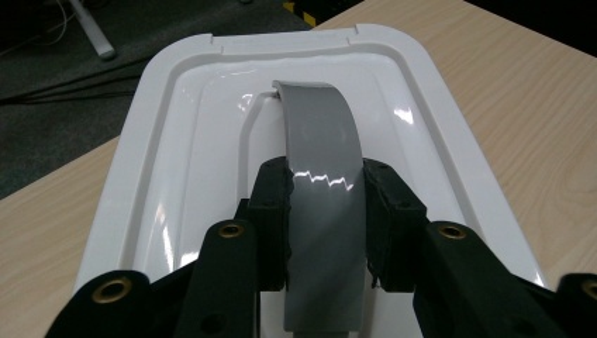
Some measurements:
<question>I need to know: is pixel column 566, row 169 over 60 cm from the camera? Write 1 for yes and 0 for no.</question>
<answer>0</answer>
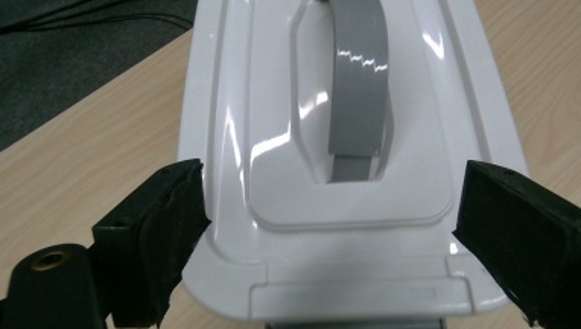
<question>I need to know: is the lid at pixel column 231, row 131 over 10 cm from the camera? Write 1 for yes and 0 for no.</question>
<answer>1</answer>
